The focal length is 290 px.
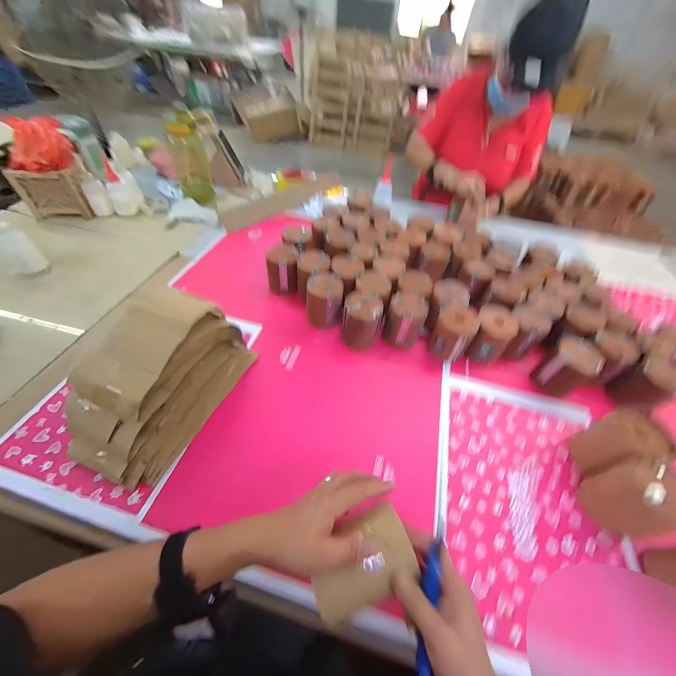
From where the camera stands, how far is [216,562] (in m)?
0.281

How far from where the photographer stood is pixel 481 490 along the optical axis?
0.475 metres

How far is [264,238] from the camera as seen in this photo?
89.3 cm

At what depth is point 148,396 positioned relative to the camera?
0.427m

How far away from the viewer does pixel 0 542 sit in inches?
23.24

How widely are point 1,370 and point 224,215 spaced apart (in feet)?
2.121

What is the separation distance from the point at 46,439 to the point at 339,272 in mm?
603

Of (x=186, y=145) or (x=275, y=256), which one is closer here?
(x=275, y=256)

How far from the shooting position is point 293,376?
25.84 inches

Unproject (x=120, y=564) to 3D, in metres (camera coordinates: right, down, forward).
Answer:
(-0.211, 0.219, 0.284)

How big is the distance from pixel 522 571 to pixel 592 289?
61.8 centimetres

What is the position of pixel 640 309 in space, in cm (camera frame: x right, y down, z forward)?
(82.4, -7.8, 79.7)

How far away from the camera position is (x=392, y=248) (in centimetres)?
74.4

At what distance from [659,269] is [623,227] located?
36.3 centimetres

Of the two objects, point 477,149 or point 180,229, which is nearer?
point 180,229

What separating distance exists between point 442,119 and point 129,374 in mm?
1171

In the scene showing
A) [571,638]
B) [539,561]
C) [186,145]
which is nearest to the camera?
[539,561]

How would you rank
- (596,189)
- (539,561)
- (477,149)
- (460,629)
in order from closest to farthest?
(460,629)
(539,561)
(477,149)
(596,189)

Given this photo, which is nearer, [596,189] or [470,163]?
[470,163]

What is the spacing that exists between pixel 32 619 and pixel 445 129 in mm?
1349

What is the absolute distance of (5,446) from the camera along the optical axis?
0.457m

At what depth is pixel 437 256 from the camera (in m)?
0.739

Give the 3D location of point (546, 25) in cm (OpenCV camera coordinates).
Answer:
(54.9, -82.1, 77.0)
